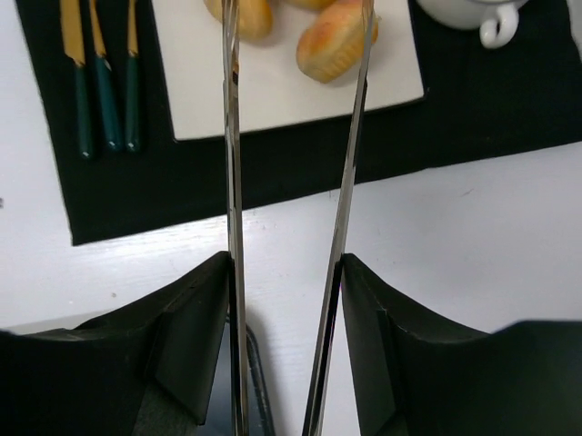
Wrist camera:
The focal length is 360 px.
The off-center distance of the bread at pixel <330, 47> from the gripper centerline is 1in to the right.
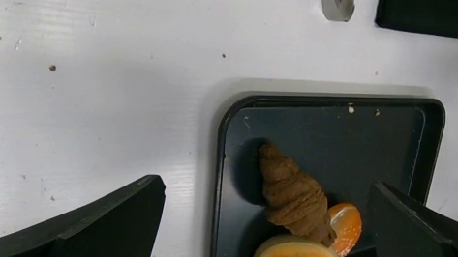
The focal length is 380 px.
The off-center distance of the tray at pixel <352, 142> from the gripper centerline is 4in to the right.
